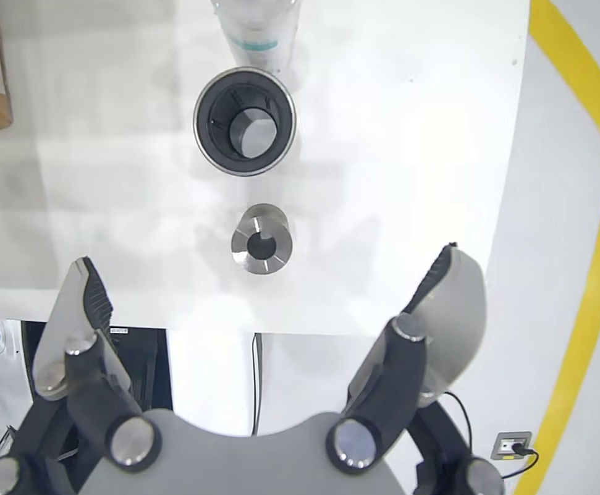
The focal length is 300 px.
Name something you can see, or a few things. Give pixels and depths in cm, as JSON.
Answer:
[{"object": "small floor outlet", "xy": [508, 443], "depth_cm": 104.7}]

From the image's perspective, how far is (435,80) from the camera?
0.204 m

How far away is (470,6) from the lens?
192 mm

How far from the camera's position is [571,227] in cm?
85.5

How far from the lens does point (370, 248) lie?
23.7cm

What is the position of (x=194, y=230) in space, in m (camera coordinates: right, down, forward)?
(-0.084, -0.013, 0.225)

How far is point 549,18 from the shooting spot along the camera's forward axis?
2.317 ft

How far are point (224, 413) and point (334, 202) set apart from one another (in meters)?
0.516

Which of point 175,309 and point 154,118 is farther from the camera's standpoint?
point 175,309

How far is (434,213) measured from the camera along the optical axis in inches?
9.13

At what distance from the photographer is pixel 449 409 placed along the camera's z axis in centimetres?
100.0

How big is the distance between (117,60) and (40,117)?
0.077 metres

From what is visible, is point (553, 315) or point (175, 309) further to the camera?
point (553, 315)

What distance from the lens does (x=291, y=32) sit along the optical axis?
0.136 meters

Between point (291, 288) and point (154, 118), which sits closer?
point (154, 118)

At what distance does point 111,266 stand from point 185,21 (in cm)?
19.5

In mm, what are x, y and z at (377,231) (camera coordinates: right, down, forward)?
(58, -13, 234)

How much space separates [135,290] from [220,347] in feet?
1.053
